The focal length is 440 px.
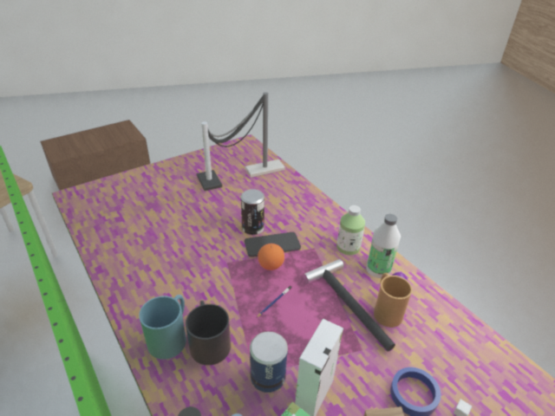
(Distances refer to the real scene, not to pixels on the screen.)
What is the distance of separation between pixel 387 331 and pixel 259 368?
1.116 ft

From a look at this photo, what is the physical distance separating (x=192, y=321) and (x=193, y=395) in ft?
0.490

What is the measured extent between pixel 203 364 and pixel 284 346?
0.204 metres

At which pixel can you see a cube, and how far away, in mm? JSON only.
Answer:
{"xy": [462, 408], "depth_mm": 857}

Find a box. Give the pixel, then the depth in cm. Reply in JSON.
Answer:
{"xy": [317, 367], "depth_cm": 74.4}

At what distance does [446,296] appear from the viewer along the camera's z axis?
1.109m

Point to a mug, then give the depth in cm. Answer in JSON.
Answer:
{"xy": [160, 316], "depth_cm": 98.6}

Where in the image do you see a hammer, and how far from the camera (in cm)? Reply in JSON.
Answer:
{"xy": [349, 301], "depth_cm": 105.9}

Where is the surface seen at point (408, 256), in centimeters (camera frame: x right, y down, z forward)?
(71.2, 26.7, 239.7)

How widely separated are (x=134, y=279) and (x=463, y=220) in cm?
213.8

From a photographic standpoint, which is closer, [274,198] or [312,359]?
[312,359]

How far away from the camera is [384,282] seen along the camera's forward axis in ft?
3.352

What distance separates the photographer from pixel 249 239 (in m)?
1.245

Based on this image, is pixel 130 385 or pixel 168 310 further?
pixel 130 385

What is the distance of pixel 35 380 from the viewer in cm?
177.9

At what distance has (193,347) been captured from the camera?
91.5 centimetres

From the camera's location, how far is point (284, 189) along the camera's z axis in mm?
1454

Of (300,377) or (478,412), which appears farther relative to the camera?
(478,412)

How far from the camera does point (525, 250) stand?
8.067 ft

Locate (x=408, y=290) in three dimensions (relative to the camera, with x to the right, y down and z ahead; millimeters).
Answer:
(301, 190, 1006)

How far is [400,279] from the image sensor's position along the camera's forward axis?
1.020 m
